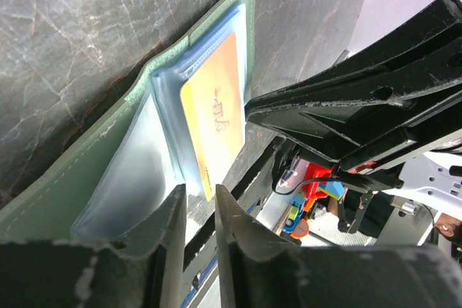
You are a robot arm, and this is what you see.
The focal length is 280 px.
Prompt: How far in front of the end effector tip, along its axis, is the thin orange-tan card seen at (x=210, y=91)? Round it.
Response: about 3 cm

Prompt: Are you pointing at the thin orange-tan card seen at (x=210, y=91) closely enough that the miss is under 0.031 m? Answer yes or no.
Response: no

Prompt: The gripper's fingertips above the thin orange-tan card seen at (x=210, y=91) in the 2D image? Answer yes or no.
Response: no

